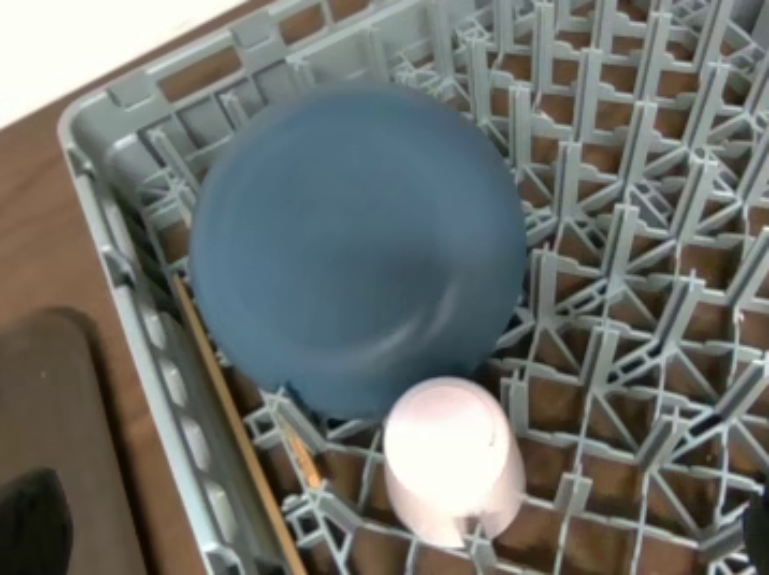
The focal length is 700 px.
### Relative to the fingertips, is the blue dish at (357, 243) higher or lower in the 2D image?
Higher

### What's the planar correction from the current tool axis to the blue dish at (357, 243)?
Left by 2.3 cm, then down by 6.5 cm

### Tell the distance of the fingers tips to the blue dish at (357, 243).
About 27.1 cm

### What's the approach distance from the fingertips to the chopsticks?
About 26.1 cm

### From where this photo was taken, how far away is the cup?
About 30.7 cm

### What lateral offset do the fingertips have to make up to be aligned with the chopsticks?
Left by 9.3 cm

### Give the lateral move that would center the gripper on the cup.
Right by 2.3 cm

